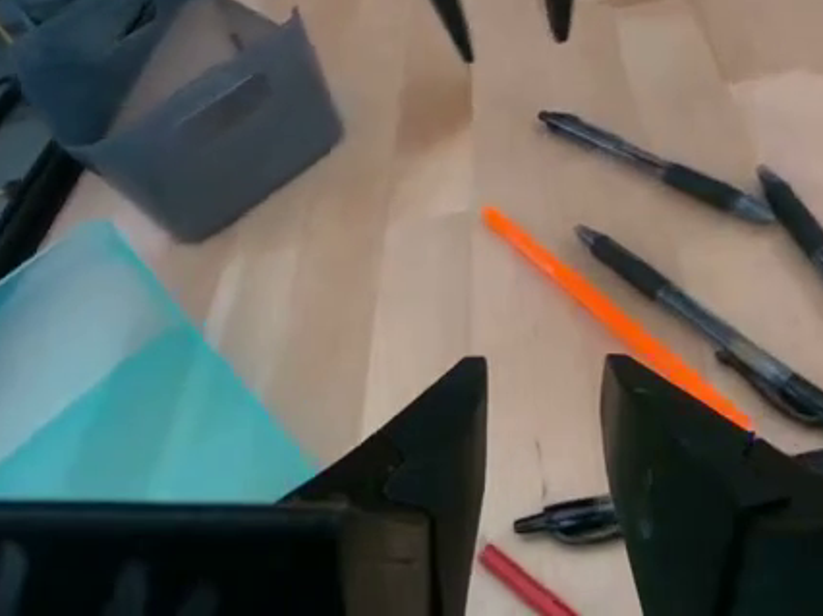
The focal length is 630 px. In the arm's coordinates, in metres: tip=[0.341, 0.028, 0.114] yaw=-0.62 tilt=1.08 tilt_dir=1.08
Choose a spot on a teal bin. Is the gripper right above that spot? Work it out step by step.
Teal bin: pixel (43, 385)
Going straight down, the gripper lands at: (619, 583)
Offset right in the image: about -0.264 m
Offset up in the image: about 0.101 m
Image right, in the arm's axes = (cos(yaw), sin(yaw)) = (cos(-0.62), sin(-0.62)) = (0.814, -0.581)
Image up, in the arm's axes = (-sin(yaw), cos(yaw)) = (0.581, 0.814)
Move = offset right * image right + offset up * image up = -0.264 * (0.814, -0.581) + 0.101 * (0.581, 0.814) = (-0.156, 0.236) m
New position = tip + move = (0.341, 0.028) + (-0.156, 0.236) = (0.185, 0.264) m
Distance to move = sqrt((-0.156)^2 + 0.236^2) = 0.283 m
Lined up (within 0.02 m)? 0.283 >= 0.02, so no
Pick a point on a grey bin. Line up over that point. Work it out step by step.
Grey bin: pixel (186, 105)
Going straight down, the gripper lands at: (619, 583)
Offset right in the image: about -0.176 m
Offset up in the image: about 0.207 m
Image right, in the arm's axes = (cos(yaw), sin(yaw)) = (cos(-0.62), sin(-0.62)) = (0.814, -0.581)
Image up, in the arm's axes = (-sin(yaw), cos(yaw)) = (0.581, 0.814)
Move = offset right * image right + offset up * image up = -0.176 * (0.814, -0.581) + 0.207 * (0.581, 0.814) = (-0.023, 0.271) m
New position = tip + move = (0.341, 0.028) + (-0.023, 0.271) = (0.318, 0.299) m
Distance to move = sqrt((-0.023)^2 + 0.271^2) = 0.272 m
Lined up before moving (within 0.02 m)? 0.272 >= 0.02, so no
